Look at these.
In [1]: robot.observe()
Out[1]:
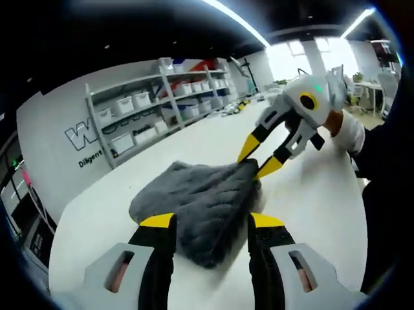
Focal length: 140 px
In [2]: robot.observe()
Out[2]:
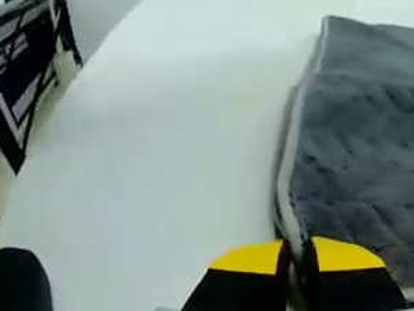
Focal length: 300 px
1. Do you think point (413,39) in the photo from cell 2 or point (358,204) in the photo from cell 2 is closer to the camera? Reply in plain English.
Pretty sure it's point (358,204) in the photo from cell 2.
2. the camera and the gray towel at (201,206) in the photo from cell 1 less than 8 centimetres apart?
No.
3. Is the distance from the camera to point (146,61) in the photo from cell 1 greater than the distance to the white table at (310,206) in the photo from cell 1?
Yes.
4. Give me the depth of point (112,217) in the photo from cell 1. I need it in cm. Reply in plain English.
27.4 centimetres from the camera.
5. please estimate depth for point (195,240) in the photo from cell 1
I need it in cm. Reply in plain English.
I'd say 12.3 centimetres.
